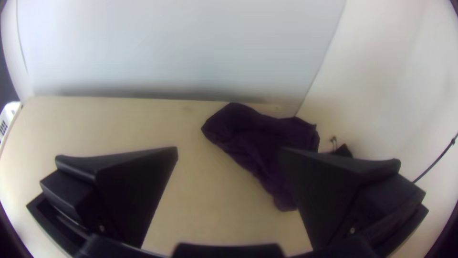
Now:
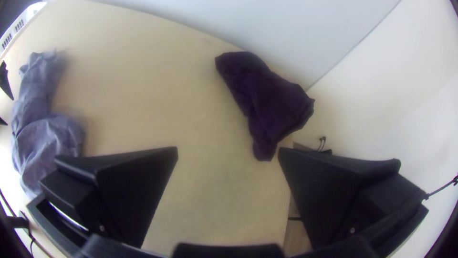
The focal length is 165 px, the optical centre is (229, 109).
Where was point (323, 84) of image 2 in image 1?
[312, 95]
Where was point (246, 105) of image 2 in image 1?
[251, 166]
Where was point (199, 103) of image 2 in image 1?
[203, 183]
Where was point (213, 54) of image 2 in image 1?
[198, 122]
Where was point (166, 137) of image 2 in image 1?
[185, 229]
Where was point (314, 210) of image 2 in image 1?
on the gripper
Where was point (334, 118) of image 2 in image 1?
[336, 120]
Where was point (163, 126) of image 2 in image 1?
[178, 219]
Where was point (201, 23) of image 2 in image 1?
[173, 85]
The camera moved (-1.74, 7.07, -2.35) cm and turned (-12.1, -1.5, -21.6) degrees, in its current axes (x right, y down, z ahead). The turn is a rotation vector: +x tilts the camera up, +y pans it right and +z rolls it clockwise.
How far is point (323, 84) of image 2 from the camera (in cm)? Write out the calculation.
Same point in image 1: (312, 95)
Lens distortion: too large to triangulate
Estimated depth ≈ 79.3 cm
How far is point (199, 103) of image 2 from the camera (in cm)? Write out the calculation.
Same point in image 1: (203, 183)
Lens distortion: too large to triangulate
Estimated depth ≈ 36.7 cm
